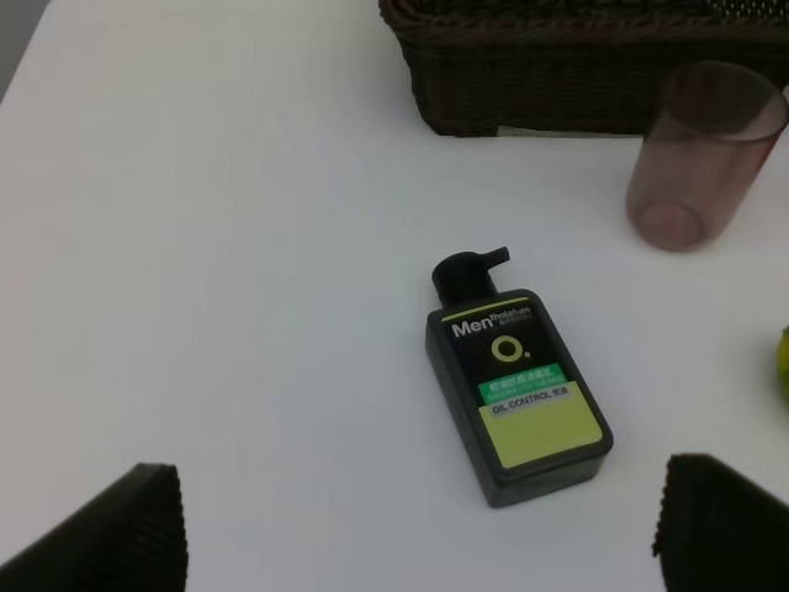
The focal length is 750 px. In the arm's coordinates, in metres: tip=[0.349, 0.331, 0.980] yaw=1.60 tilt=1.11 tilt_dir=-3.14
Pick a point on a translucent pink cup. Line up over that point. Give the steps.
Translucent pink cup: pixel (703, 153)
Where the gripper would land: below the image
Offset right in the image ≈ 0.167 m
Offset up in the image ≈ 0.263 m
Image right, in the arm's axes = (cos(yaw), sin(yaw)) = (cos(1.60), sin(1.60)) = (-0.029, 1.000)
Image up, in the arm's axes = (-sin(yaw), cos(yaw)) = (-1.000, -0.029)
Move = offset right × image right + offset up × image up = 0.167 × (-0.029, 1.000) + 0.263 × (-1.000, -0.029) = (-0.268, 0.159) m
Target = tip + move = (0.349, 0.331) + (-0.268, 0.159) = (0.081, 0.490) m
Length of the move = √((-0.268)² + 0.159²) = 0.312 m
Lined up already (within 0.02 m)? 0.312 ≥ 0.02, so no
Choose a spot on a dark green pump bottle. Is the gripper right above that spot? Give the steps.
Dark green pump bottle: pixel (518, 395)
Where the gripper would land: below the image
Offset right in the image ≈ 0.066 m
Offset up in the image ≈ 0.149 m
Image right, in the arm's axes = (cos(yaw), sin(yaw)) = (cos(1.60), sin(1.60)) = (-0.029, 1.000)
Image up, in the arm's axes = (-sin(yaw), cos(yaw)) = (-1.000, -0.029)
Move = offset right × image right + offset up × image up = 0.066 × (-0.029, 1.000) + 0.149 × (-1.000, -0.029) = (-0.151, 0.062) m
Target = tip + move = (0.349, 0.331) + (-0.151, 0.062) = (0.198, 0.393) m
Length of the move = √((-0.151)² + 0.062²) = 0.163 m
Lined up (within 0.02 m)? 0.163 ≥ 0.02, so no
